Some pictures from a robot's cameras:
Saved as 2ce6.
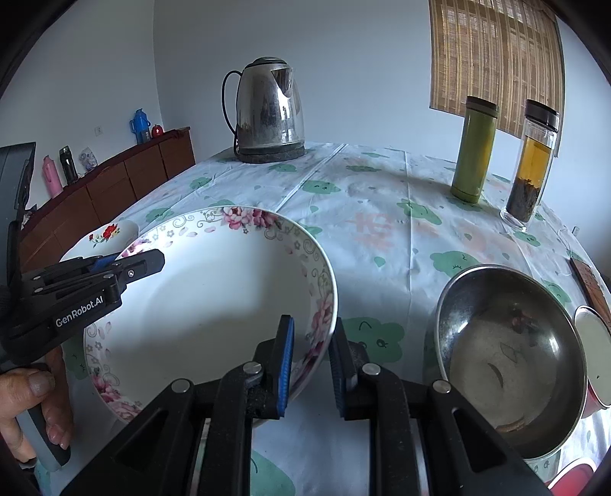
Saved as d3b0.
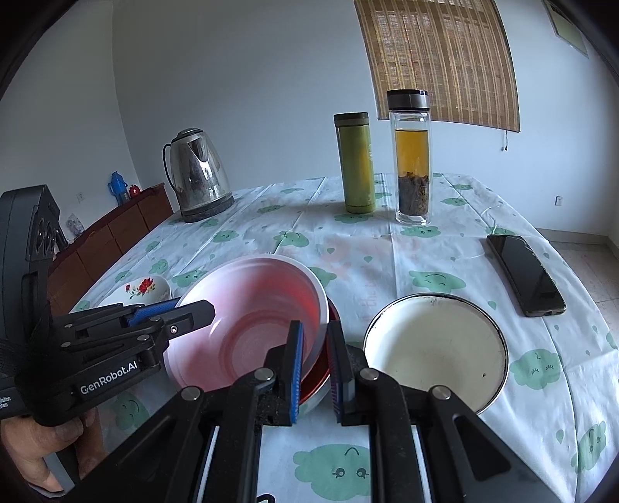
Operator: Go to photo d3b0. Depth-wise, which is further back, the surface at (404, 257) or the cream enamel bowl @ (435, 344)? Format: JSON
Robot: {"estimate": "surface at (404, 257)"}
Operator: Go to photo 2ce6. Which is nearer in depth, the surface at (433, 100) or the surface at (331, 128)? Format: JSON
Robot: {"estimate": "surface at (433, 100)"}
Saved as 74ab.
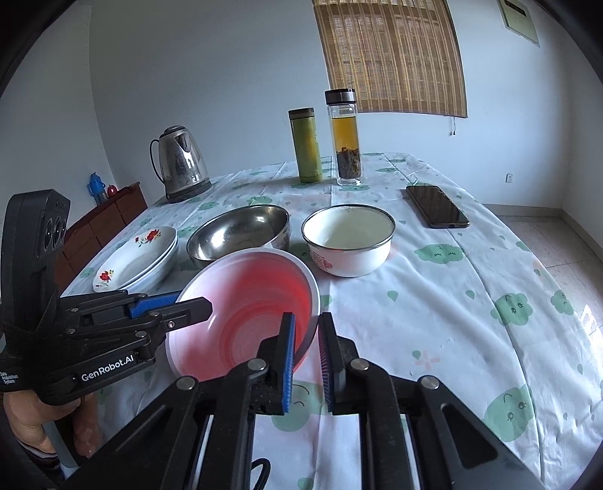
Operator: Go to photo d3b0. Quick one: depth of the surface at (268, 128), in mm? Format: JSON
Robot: {"estimate_mm": 1589}
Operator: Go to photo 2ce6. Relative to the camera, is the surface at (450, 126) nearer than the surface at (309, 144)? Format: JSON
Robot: {"estimate": false}
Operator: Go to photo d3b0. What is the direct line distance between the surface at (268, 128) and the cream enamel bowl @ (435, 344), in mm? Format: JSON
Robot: {"estimate_mm": 1863}
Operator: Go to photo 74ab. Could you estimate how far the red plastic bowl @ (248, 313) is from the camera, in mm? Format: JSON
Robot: {"estimate_mm": 186}
